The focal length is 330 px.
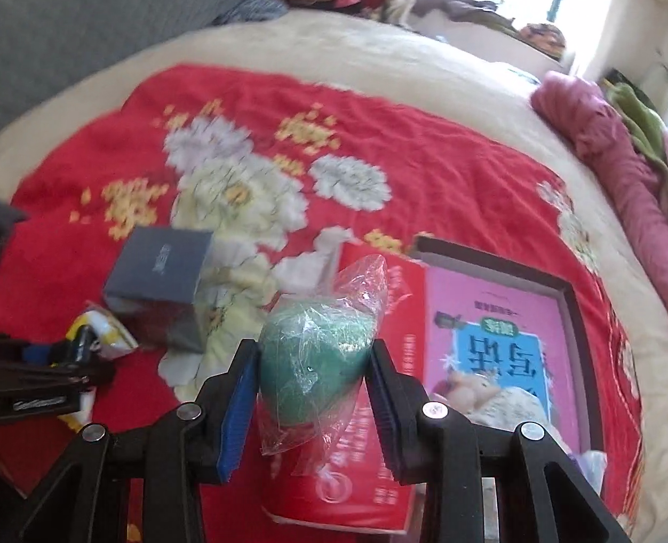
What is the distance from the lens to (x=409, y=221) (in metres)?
0.384

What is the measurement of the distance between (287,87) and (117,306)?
499 millimetres

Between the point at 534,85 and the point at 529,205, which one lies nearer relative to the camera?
the point at 529,205

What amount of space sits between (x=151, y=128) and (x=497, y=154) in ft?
1.967

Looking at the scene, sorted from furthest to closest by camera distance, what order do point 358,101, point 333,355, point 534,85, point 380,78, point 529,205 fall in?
point 534,85, point 380,78, point 358,101, point 529,205, point 333,355

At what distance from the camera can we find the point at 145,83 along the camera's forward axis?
46.4 cm

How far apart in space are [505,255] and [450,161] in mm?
194

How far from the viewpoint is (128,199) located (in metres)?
0.322

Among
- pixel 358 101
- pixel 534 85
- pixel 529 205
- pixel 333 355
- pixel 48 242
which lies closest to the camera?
pixel 333 355

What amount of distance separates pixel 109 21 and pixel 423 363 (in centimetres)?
100.8

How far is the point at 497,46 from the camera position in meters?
2.026

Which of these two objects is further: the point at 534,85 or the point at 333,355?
the point at 534,85

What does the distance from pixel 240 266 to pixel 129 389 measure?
0.494 ft

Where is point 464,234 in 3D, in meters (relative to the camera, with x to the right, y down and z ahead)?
(0.165, -0.046, 0.390)

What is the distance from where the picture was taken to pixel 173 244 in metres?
0.233

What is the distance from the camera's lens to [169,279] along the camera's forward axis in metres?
0.212

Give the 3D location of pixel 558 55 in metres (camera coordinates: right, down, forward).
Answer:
(2.007, -1.852, 1.898)

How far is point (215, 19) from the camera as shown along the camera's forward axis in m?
0.974

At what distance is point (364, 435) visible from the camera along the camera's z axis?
0.151 meters

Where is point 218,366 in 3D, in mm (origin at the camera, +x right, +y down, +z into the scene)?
(-91, 76, 243)

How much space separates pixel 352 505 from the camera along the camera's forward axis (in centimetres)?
12.8

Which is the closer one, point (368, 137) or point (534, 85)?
point (368, 137)

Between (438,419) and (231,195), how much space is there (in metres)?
0.338
